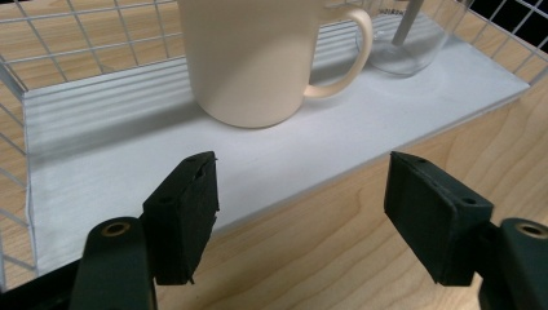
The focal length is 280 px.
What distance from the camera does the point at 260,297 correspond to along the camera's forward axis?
0.15 metres

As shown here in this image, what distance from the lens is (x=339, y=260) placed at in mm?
166

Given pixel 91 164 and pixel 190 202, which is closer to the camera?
pixel 190 202

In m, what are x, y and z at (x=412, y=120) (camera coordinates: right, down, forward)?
(0.108, -0.027, 0.217)

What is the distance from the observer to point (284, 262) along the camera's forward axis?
0.16 meters

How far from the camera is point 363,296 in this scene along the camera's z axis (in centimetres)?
15.6

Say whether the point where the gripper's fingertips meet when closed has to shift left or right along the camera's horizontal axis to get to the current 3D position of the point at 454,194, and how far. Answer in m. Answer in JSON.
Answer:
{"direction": "right", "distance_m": 0.036}

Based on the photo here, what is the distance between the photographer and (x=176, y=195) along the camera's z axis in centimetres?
7.1

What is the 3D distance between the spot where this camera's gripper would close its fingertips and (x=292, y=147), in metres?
0.08

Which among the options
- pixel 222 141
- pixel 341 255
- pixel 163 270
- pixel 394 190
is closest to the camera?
pixel 163 270

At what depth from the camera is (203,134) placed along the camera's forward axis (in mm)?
190

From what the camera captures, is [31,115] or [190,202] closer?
[190,202]

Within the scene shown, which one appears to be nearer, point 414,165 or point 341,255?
point 414,165

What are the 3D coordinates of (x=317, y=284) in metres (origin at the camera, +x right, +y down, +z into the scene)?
(0.024, 0.073, 0.157)

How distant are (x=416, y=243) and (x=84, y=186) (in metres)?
0.17

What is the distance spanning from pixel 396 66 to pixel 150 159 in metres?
0.20

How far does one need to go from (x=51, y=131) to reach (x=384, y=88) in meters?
0.25

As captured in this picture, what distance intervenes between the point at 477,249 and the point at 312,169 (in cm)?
11.8

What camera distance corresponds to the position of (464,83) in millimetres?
251

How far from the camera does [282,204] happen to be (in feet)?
0.60

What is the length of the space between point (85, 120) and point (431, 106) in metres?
0.26

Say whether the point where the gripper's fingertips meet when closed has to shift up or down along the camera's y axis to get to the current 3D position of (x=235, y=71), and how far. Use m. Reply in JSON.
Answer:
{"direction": "up", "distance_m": 0.054}

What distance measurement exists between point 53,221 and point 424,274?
0.21m

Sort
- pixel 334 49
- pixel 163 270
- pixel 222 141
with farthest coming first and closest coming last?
pixel 334 49, pixel 222 141, pixel 163 270

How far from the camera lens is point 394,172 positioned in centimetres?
9.5

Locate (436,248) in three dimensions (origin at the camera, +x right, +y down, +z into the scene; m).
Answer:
(0.043, 0.025, 0.074)

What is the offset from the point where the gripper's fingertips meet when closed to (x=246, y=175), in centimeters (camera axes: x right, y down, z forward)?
(-2.7, 0.5, 6.2)
